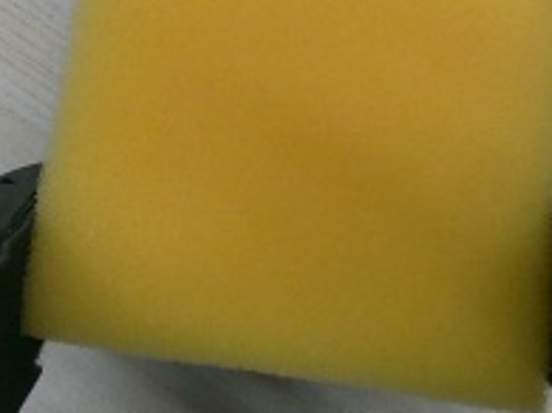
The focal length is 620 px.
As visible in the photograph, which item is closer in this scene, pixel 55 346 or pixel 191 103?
pixel 191 103

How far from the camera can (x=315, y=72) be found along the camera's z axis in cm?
8.0

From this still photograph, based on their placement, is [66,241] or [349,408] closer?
[66,241]

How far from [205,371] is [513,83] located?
0.290 ft

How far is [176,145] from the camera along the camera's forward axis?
7.9 centimetres

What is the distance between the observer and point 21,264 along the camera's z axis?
7.7cm

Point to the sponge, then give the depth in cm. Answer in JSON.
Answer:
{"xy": [321, 89], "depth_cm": 8.0}

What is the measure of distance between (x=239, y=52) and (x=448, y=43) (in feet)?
0.09

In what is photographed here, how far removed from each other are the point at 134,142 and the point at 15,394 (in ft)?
0.12

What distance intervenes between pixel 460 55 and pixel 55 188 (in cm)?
5.6

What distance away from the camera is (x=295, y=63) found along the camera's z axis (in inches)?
3.13

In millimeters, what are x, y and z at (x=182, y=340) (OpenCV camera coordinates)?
(-12, 17, 79)

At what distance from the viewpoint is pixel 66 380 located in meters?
0.13

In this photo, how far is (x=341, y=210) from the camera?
8.0 centimetres

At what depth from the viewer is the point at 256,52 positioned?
79 millimetres

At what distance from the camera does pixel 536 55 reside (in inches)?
3.22

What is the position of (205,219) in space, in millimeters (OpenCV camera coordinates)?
(-9, 2, 79)
